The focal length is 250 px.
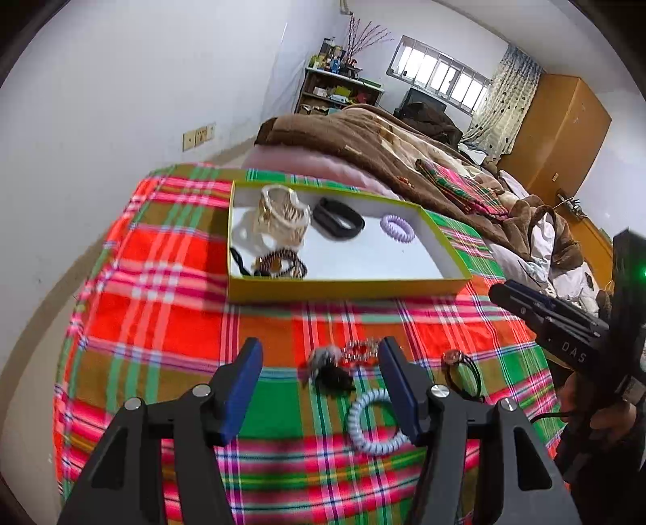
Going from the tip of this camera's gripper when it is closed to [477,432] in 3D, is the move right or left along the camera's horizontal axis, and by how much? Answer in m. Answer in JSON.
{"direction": "right", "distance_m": 0.053}

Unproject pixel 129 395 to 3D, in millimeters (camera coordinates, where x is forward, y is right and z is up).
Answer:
(118, -129, -80)

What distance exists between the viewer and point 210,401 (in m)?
0.073

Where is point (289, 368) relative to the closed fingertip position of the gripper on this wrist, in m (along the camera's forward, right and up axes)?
(0.045, -0.022, -0.032)

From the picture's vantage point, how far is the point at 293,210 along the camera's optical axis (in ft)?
0.816

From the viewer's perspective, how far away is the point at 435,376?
0.201 m

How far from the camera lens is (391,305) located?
24.7 centimetres

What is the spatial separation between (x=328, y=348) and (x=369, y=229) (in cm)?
19.6

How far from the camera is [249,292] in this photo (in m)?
0.190

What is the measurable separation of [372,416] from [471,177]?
164.7 centimetres

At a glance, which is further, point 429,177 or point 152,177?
point 429,177

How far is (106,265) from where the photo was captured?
17.2 cm

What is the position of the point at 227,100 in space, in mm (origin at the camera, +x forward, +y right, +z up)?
(1025, -494, 958)

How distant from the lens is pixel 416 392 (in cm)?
7.4

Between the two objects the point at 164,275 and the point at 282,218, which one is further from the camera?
the point at 282,218

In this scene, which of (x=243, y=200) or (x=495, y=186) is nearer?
(x=243, y=200)

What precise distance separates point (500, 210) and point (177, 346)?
1.105m

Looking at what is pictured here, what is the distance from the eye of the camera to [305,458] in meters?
0.134

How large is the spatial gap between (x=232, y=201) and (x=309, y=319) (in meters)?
0.150

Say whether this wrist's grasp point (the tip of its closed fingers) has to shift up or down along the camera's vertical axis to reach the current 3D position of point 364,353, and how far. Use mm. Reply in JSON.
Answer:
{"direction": "down", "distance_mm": 28}

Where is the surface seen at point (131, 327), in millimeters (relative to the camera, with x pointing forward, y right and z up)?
(147, -144, -38)

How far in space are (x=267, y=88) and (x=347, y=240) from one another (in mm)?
1668

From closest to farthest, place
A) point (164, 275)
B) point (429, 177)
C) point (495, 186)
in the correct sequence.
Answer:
point (164, 275), point (429, 177), point (495, 186)

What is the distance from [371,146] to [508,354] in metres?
0.581

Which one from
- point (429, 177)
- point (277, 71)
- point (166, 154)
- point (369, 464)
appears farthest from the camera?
point (277, 71)

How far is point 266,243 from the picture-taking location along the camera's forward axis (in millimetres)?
253

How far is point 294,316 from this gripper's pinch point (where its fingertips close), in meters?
0.078
